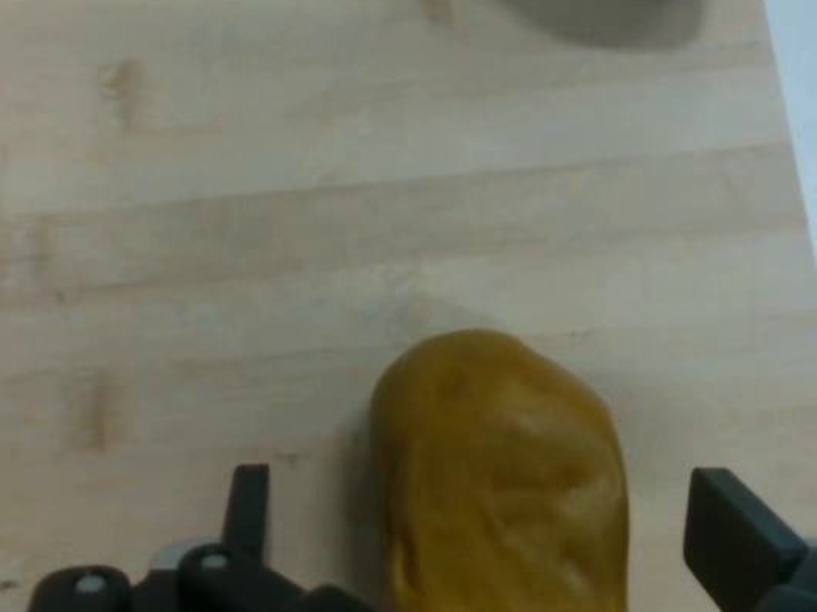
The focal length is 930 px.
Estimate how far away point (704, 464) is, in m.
0.245
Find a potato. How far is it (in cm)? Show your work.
Pixel: (498, 451)
Endpoints: (384, 491), (624, 479)
Apparent size = √((624 - 384)² + (491 - 479)²) = 240 px
True size ≈ 5.3 cm
Depth = focal length × true size / apparent size = 930 × 5.3 / 240 = 20.5 cm
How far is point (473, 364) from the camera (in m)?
0.218
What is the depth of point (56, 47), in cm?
29.4
